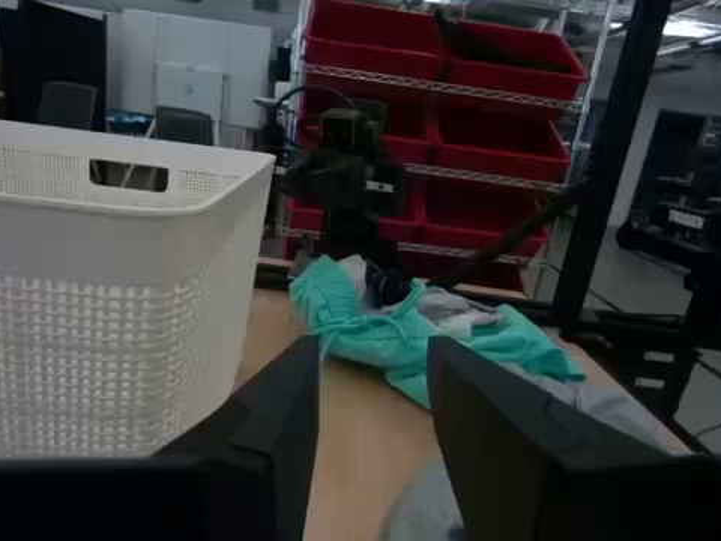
Which one is closer up, pixel (x=371, y=66) or pixel (x=714, y=78)?
1: pixel (x=371, y=66)
2: pixel (x=714, y=78)
1
Of the two, pixel (x=6, y=111) and pixel (x=332, y=408), which is closest to the camera?
1: pixel (x=332, y=408)
2: pixel (x=6, y=111)
1
For this image, determine the depth of pixel (x=497, y=215).
1: 6.68 m
2: 2.00 m
3: 3.65 m
2
I need the depth offset of pixel (x=493, y=167) relative to pixel (x=116, y=323), please.
1: 1.74 m
2: 0.93 m
3: 0.50 m
4: 0.27 m
1
